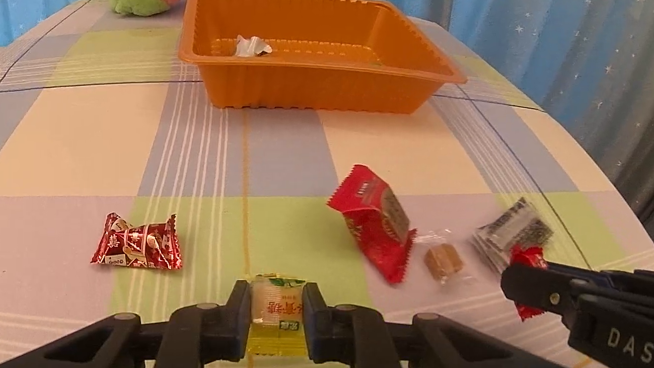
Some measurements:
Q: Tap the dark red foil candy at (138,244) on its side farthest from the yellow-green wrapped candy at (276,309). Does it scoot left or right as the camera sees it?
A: right
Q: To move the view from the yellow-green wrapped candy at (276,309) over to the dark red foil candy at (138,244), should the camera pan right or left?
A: left
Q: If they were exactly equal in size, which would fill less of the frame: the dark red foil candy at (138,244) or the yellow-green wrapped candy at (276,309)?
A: the dark red foil candy
